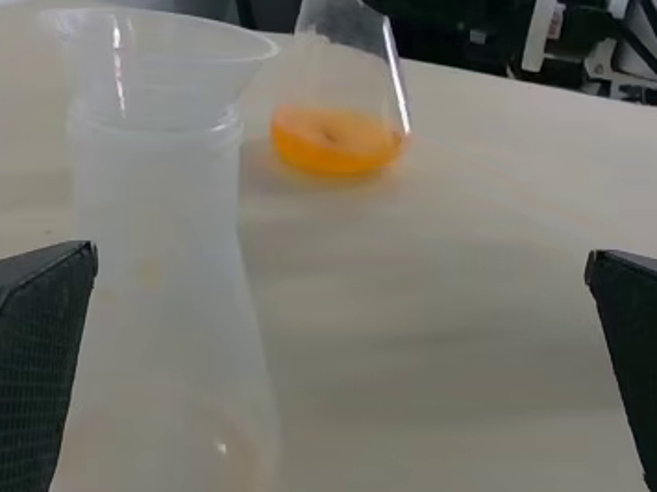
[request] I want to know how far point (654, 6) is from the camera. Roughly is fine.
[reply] Estimated at 34 cm.
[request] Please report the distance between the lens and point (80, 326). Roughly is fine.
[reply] Close to 10 cm.
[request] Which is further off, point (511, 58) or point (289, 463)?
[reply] Looks like point (511, 58).
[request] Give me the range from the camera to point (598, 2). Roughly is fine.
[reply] I'd say 36 cm.
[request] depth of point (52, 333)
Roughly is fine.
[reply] Maybe 8 cm.
